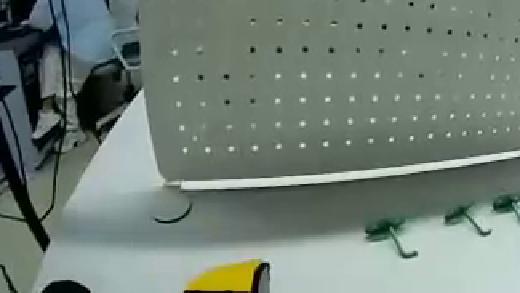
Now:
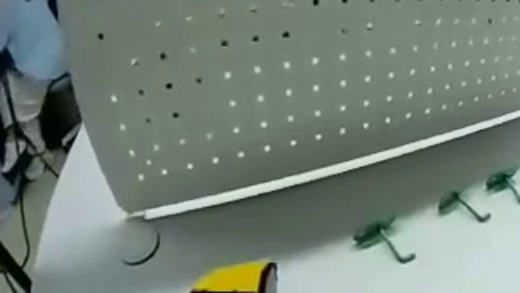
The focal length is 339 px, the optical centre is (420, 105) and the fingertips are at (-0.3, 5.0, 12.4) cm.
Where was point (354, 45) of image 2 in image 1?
[388, 67]
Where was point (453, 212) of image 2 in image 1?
[459, 224]
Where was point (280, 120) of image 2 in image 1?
[317, 123]
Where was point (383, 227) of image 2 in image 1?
[393, 226]
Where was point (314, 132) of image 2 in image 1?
[345, 137]
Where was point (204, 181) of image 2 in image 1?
[240, 165]
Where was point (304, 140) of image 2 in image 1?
[335, 143]
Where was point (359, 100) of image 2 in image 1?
[387, 115]
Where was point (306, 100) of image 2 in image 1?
[341, 108]
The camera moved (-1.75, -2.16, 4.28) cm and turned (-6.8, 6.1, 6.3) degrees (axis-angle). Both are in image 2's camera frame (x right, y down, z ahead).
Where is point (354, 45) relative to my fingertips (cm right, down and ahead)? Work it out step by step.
Same point in image 1: (388, 67)
Lens distortion: small
With the camera's turn undone = (388, 67) rotated by (6.8, -6.1, -6.3) degrees = (344, 31)
Shift in y = 31 - 45 = -14 px
Pixels from centre = 31 - 105 = -74 px
Depth = (focal length × move down - pixels from centre × move ahead) / shift = (339 × (-2.16) - (-74) × 4.28) / (-14) = (-732.24 - (-316.72)) / (-14) = -415.52 / (-14) = 29.7 cm
Right of the camera ≈ -5.9 cm
Down from the camera ≈ -5.3 cm
Offset = (right, down, depth) - fingertips = (-5.9, -5.3, 29.7) - (-0.3, 5.0, 12.4) = (-5.6, -10.3, 17.3) cm
Between the fingers? no
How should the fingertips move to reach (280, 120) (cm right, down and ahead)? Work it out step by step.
Same point in image 1: (317, 123)
Lens distortion: small
With the camera's turn undone = (317, 123) rotated by (6.8, -6.1, -6.3) degrees = (277, 96)
Shift in y = 96 - 120 = -24 px
Pixels from centre = 96 - 105 = -9 px
Depth = (focal length × move down - pixels from centre × move ahead) / shift = (339 × (-2.16) - (-9) × 4.28) / (-24) = (-732.24 - (-38.52)) / (-24) = -693.72 / (-24) = 28.9 cm
Right of the camera ≈ -12.6 cm
Down from the camera ≈ 1.4 cm
Offset = (right, down, depth) - fingertips = (-12.6, 1.4, 28.9) - (-0.3, 5.0, 12.4) = (-12.3, -3.6, 16.5) cm
Between the fingers? no
